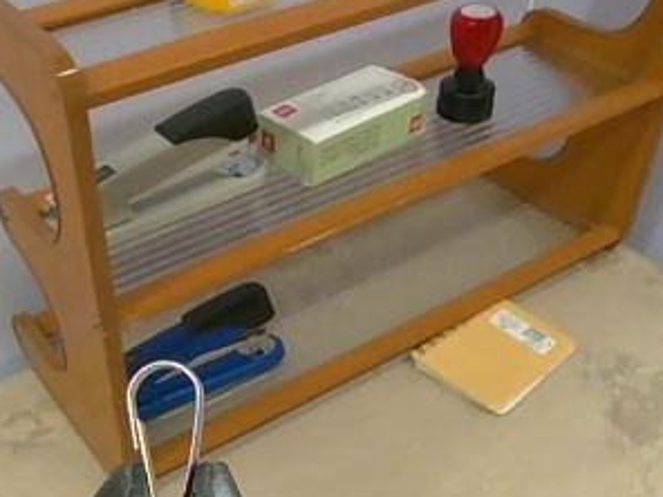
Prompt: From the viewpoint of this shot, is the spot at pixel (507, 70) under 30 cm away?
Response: no

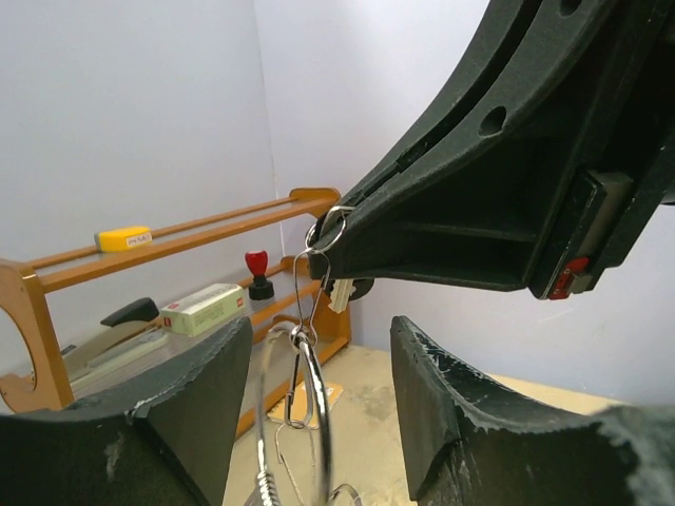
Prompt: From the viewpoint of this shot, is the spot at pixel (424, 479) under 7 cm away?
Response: no

